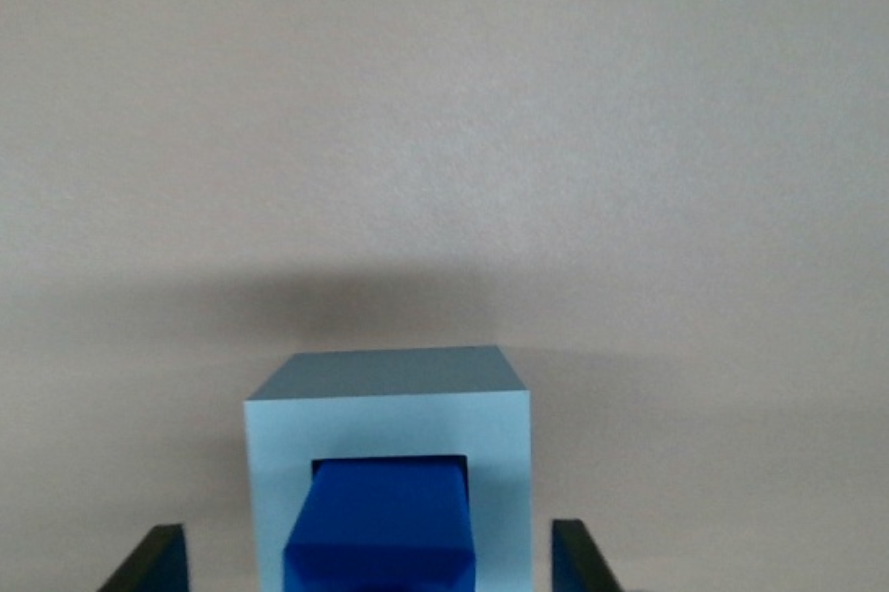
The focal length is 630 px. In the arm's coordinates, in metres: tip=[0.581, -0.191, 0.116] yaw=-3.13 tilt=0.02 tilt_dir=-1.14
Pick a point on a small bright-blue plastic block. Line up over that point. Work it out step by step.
Small bright-blue plastic block: pixel (380, 558)
Spot straight below the gripper: (375, 515)
Offset right in the picture: about 0.002 m
Offset up in the picture: about -0.005 m
Picture right, in the arm's axes = (cos(yaw), sin(yaw)) = (cos(-3.13), sin(-3.13)) = (-1.000, -0.012)
Picture up, in the arm's axes = (-sin(yaw), cos(yaw)) = (0.012, -1.000)
Move = offset right * picture right + offset up * picture up = 0.002 * (-1.000, -0.012) + (-0.005) * (0.012, -1.000) = (-0.002, 0.005) m
New position = tip + move = (0.581, -0.191) + (-0.002, 0.005) = (0.579, -0.186) m
Length of the move = sqrt((-0.002)^2 + 0.005^2) = 0.005 m
Lined up already (within 0.02 m)? 0.005 < 0.02, so yes
